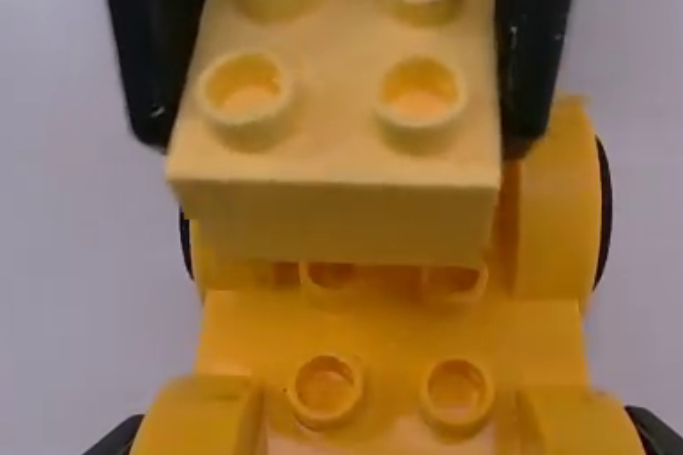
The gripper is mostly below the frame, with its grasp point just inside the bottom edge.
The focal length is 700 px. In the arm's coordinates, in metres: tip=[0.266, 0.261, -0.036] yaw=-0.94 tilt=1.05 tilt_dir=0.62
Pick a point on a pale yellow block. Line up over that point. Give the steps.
Pale yellow block: at (337, 130)
Where the gripper would land: (389, 454)
Error right in the image ≈ -0.007 m
Error up in the image ≈ 0.020 m
Image right, in the arm's axes = (cos(yaw), sin(yaw)) = (cos(-0.94), sin(-0.94)) = (0.590, -0.808)
Image up, in the arm's axes = (-sin(yaw), cos(yaw)) = (0.808, 0.590)
Move = error right × image right + error up × image up = -0.007 × (0.590, -0.808) + 0.020 × (0.808, 0.590) = (0.012, 0.017) m
Goal = tip + move = (0.266, 0.261) + (0.012, 0.017) = (0.278, 0.278) m
Length of the move = √(0.012² + 0.017²) = 0.021 m
Already lined up (within 0.02 m)? 0.021 ≥ 0.02, so no
